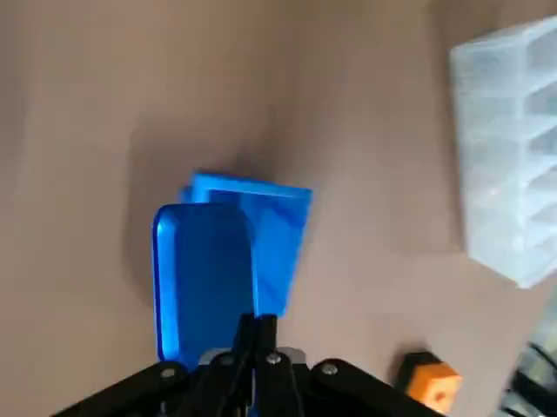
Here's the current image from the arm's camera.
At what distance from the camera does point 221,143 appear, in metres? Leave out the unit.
0.356
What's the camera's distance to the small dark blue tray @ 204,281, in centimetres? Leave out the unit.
16.4
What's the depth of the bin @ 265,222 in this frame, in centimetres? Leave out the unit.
40.0
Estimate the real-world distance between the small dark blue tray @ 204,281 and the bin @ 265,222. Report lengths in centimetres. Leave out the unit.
23.8
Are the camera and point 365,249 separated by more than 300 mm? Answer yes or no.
yes
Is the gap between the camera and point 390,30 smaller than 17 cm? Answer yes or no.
no
